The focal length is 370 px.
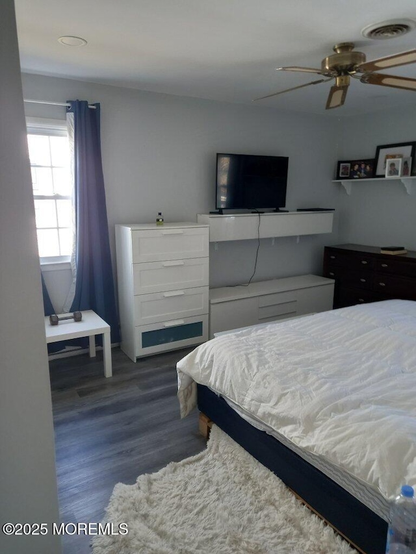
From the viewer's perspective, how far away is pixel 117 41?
233cm

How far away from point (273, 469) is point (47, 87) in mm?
3223

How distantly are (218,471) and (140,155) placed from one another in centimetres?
277

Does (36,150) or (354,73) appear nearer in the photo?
(354,73)

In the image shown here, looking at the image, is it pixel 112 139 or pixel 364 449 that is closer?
pixel 364 449

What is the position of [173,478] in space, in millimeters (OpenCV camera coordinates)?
(-177, 1028, 1887)

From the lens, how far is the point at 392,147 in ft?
13.8

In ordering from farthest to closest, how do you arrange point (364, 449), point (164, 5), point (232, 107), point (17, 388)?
point (232, 107)
point (164, 5)
point (364, 449)
point (17, 388)

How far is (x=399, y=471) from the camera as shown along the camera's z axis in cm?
124

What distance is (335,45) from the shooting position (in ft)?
7.89

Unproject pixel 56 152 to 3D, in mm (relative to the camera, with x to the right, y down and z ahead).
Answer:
(-1327, -1096, 3258)

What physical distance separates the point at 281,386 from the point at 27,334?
121 centimetres

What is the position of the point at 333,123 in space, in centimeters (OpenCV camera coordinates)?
(159, -195, 470)

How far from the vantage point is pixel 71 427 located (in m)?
2.38

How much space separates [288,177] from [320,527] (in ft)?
12.2

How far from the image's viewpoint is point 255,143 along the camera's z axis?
415 centimetres

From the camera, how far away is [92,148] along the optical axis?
3180 mm

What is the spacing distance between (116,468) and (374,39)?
116 inches

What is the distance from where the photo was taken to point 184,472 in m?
1.93

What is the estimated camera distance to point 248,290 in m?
3.98

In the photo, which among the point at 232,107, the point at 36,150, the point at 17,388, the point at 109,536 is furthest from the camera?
the point at 232,107

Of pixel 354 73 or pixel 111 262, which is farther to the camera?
pixel 111 262

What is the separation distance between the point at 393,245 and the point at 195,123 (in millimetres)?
2669
